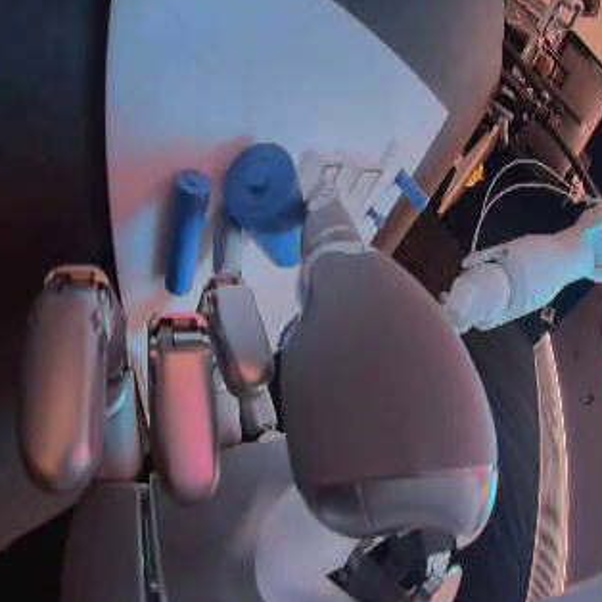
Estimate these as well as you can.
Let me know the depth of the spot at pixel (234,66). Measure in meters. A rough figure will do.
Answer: approximately 0.08 meters
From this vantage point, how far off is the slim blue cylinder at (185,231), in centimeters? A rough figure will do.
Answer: approximately 10 centimeters
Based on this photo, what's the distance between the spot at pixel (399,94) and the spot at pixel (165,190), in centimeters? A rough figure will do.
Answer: approximately 19 centimeters
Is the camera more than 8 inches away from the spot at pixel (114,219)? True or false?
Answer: false
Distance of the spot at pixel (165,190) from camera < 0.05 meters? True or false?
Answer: false
